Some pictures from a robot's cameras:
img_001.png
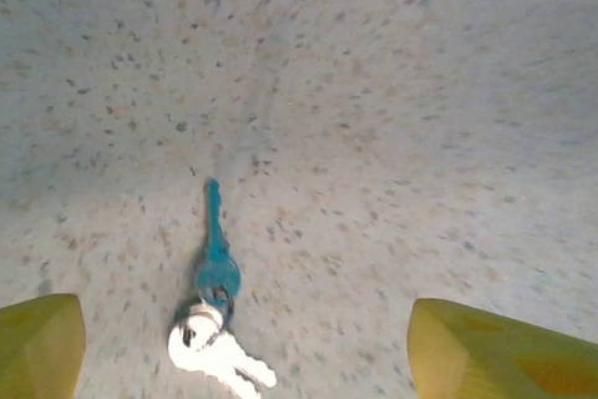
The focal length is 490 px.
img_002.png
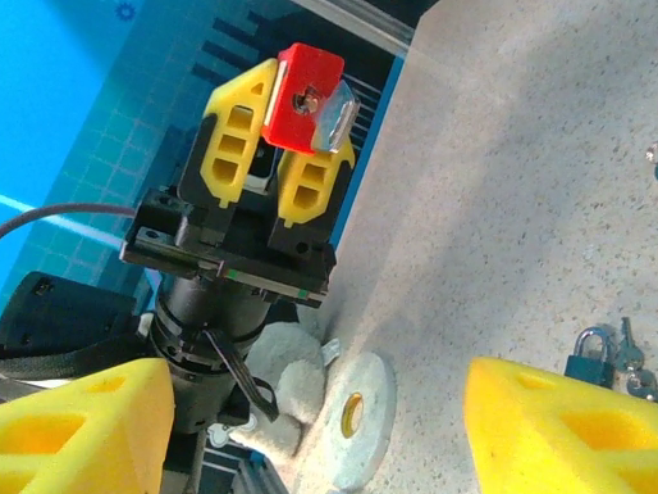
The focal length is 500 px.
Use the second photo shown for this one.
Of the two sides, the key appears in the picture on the right.
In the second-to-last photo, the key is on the left.
